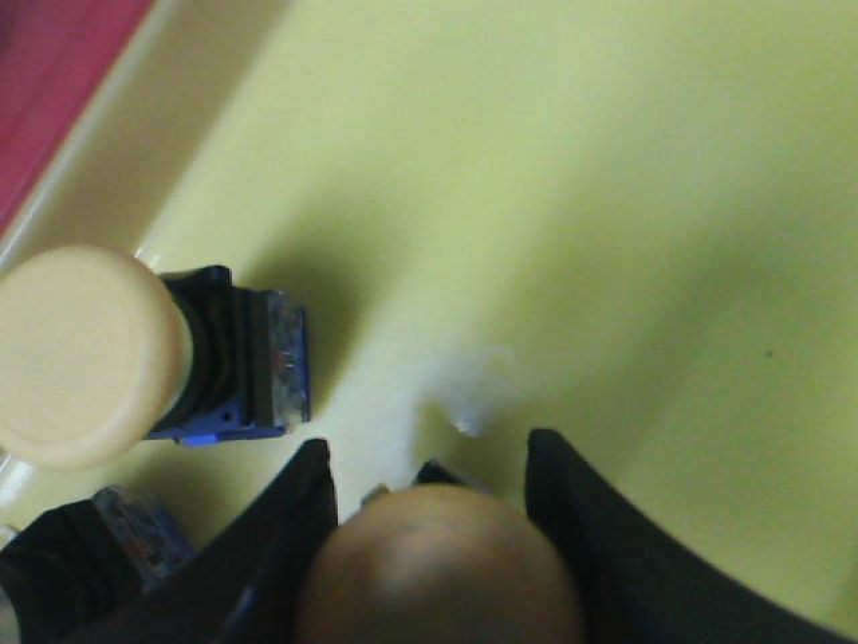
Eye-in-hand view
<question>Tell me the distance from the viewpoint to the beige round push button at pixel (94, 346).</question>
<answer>The camera is 112 mm from the beige round push button at pixel (94, 346).</answer>
